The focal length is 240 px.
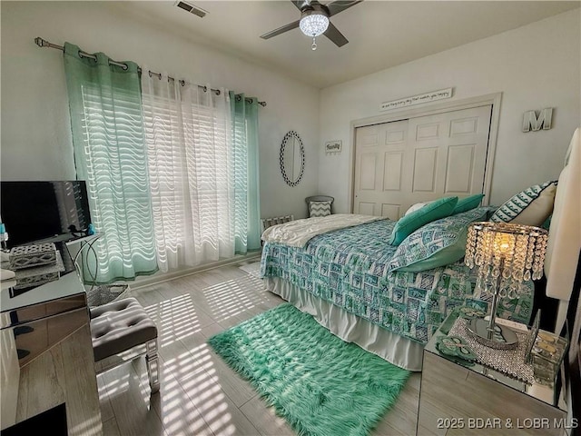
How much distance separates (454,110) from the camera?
305 centimetres

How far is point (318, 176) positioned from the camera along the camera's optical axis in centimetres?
464

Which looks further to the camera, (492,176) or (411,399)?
(492,176)

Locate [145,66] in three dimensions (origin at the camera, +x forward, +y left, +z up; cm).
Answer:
(246, 147, 154)

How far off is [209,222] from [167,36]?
210 centimetres

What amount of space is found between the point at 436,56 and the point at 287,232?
2.99m

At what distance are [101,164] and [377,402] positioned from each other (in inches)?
113

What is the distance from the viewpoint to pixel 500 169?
2.79 metres

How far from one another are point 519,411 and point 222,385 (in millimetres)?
1370

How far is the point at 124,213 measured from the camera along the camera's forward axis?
245 centimetres

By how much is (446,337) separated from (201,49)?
11.8ft

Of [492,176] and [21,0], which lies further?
[492,176]

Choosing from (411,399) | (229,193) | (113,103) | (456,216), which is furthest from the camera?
(229,193)

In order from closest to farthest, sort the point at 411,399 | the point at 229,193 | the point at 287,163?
1. the point at 411,399
2. the point at 229,193
3. the point at 287,163

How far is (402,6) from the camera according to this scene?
7.41 ft

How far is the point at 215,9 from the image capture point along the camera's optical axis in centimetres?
231

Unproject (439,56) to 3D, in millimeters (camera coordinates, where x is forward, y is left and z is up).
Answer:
(3078, -1894, 2044)

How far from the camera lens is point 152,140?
258cm

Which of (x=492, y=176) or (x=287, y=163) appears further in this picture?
(x=287, y=163)

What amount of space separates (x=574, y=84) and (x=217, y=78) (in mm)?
3762

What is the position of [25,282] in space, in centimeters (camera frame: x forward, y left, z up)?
(92, 100, -24)

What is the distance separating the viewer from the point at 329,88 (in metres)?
4.27

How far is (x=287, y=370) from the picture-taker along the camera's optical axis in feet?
5.05
